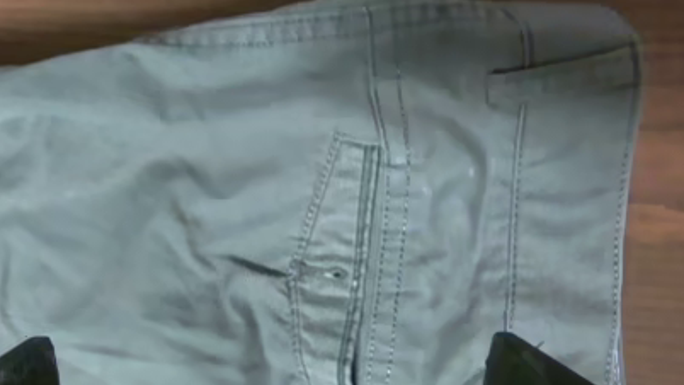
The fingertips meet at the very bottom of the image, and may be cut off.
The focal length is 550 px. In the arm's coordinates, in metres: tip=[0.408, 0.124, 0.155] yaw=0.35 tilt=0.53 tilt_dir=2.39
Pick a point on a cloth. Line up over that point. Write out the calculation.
Cloth: pixel (266, 200)
Spot straight below the gripper: (358, 268)
Error right in the picture ~ -0.044 m
Error up in the picture ~ 0.031 m
Picture right, in the arm's axes = (cos(yaw), sin(yaw)) = (cos(0.35), sin(0.35)) = (0.939, 0.343)
Picture up, in the arm's axes = (-sin(yaw), cos(yaw)) = (-0.343, 0.939)
Move = error right * picture right + error up * picture up = -0.044 * (0.939, 0.343) + 0.031 * (-0.343, 0.939) = (-0.052, 0.014) m
Goal = tip + move = (0.408, 0.124) + (-0.052, 0.014) = (0.356, 0.138) m
Distance to move = sqrt((-0.052)**2 + 0.014**2) = 0.054 m
Already lined up (within 0.02 m)? 0.054 >= 0.02, so no
